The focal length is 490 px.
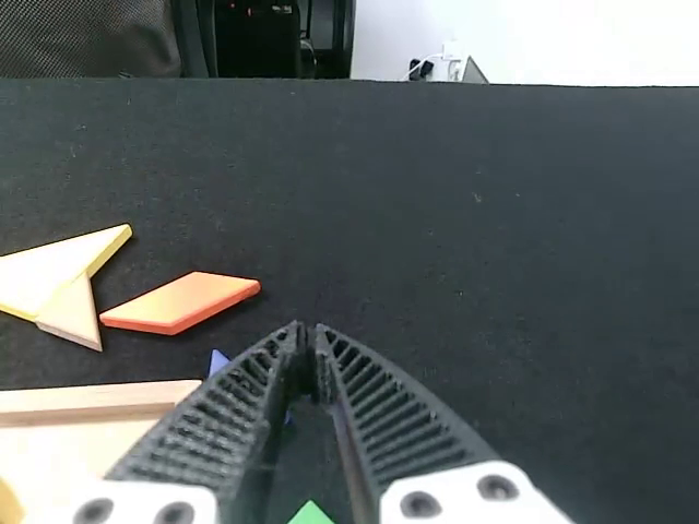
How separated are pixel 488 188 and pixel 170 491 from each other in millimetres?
271

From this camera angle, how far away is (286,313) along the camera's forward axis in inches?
9.48

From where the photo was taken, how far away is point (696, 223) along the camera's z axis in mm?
288

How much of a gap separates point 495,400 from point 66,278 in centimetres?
21.6

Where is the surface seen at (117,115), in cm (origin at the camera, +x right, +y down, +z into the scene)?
(-16.6, -10.3, 36.6)

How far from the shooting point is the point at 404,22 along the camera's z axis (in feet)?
3.820

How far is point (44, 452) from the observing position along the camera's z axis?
0.641ft

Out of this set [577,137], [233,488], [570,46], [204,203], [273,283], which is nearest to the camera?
[233,488]

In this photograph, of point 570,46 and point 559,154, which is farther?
point 570,46

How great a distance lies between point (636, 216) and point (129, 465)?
0.299m

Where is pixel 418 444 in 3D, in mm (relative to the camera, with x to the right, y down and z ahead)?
(13, 34, 88)

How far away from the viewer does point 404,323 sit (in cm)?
23.8

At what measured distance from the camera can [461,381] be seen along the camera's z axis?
218mm

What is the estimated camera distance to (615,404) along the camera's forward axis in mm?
211

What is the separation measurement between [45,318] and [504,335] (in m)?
0.217

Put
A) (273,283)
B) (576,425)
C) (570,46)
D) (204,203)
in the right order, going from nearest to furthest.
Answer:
1. (576,425)
2. (273,283)
3. (204,203)
4. (570,46)

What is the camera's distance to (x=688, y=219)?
0.289m

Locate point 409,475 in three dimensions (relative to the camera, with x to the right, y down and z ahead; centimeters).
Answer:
(1.1, 3.6, 8.2)

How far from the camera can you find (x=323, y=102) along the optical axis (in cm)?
37.9

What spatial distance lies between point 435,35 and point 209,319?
1067 mm

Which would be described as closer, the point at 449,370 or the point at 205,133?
the point at 449,370

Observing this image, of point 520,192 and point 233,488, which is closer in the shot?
point 233,488

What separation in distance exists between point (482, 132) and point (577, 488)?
238 mm
